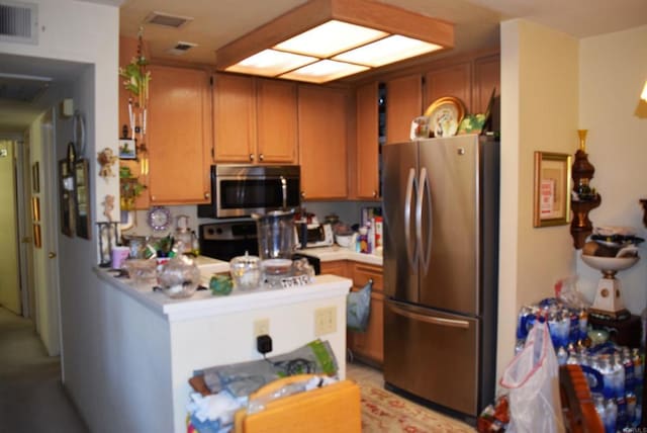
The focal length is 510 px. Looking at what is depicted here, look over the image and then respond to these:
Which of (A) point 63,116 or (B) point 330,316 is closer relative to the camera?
(B) point 330,316

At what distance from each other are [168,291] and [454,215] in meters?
1.83

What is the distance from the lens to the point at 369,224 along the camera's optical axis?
4.19 metres

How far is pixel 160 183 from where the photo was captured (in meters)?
3.61

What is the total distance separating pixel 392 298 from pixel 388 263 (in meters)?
0.24

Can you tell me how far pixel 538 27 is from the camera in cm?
304

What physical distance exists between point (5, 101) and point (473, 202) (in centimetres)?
347

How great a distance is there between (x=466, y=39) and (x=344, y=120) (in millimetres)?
1499

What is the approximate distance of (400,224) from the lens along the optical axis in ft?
11.1

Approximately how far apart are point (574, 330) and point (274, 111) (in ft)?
8.70

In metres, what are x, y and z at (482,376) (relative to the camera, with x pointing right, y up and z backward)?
(0.95, -0.96, -3.04)

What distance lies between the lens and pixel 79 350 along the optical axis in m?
3.22

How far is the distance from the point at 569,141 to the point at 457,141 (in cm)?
87

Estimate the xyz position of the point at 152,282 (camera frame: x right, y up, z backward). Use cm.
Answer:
(-74, -29, -219)

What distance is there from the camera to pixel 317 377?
1.68 meters

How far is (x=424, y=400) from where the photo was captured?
3330 mm

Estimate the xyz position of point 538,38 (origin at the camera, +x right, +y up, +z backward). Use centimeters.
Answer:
(129, 106, -304)

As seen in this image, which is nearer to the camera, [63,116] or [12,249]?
[63,116]

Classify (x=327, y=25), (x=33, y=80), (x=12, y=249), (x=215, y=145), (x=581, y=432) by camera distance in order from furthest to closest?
(x=12, y=249), (x=215, y=145), (x=33, y=80), (x=327, y=25), (x=581, y=432)

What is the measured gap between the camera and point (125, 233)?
12.1 feet

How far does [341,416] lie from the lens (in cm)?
158

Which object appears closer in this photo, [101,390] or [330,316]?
[330,316]

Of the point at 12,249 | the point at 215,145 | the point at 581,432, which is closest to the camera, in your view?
the point at 581,432
